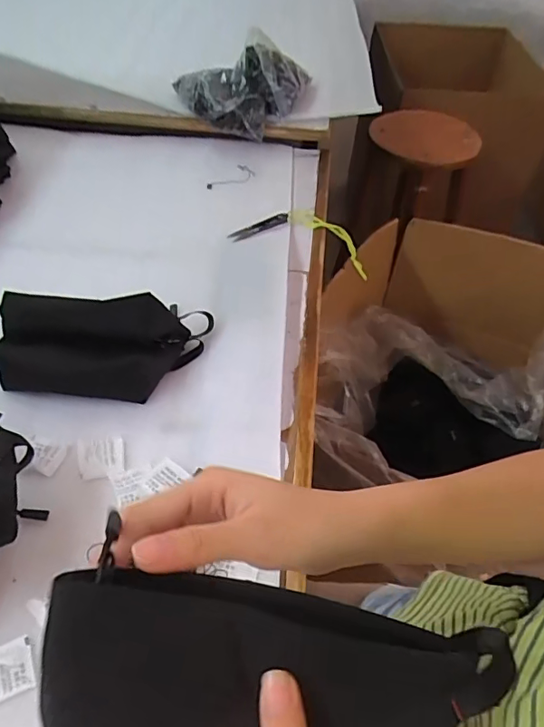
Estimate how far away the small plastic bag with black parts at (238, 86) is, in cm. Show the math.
Edges: (194, 115), (270, 39)
Actual size: about 16.9 cm
Apparent size = sqrt((270 - 194)^2 + (115 - 39)^2) = 107 px
Focal length: about 510 px
Depth = focal length * actual size / apparent size = 510 * 16.9 / 107 = 80.6 cm
